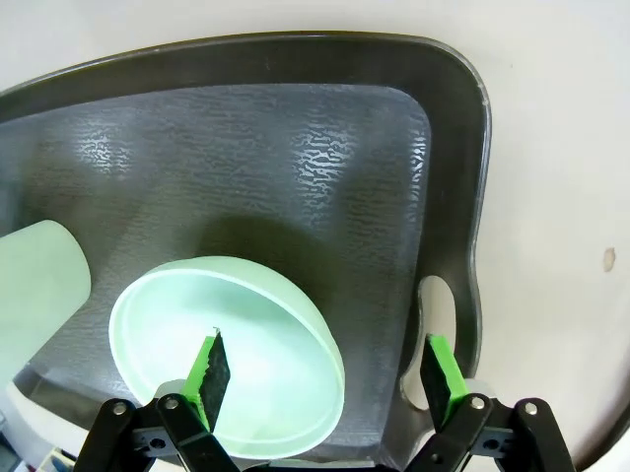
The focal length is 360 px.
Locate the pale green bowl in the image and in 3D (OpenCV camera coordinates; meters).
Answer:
(267, 324), at (-0.025, 0.047, 0.187)

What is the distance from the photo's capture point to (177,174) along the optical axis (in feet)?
0.569

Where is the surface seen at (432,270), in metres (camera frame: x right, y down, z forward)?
(0.055, 0.016, 0.161)

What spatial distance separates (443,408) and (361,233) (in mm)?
91

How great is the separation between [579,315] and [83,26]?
0.340 meters

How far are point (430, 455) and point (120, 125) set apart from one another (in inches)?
7.88

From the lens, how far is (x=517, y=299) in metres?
0.172

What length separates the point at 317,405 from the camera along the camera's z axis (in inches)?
6.36

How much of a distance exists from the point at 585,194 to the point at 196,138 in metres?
0.199

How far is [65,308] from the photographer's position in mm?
181

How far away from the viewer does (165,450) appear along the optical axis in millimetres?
87

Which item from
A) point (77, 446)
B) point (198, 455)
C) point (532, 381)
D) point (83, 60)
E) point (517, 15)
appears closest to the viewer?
point (198, 455)

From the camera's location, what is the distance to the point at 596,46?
11.8cm

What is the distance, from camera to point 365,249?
0.564 ft

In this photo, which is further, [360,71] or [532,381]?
[532,381]

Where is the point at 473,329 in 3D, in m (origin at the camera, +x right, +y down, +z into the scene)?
(0.069, 0.041, 0.142)

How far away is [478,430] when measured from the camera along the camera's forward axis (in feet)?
0.267
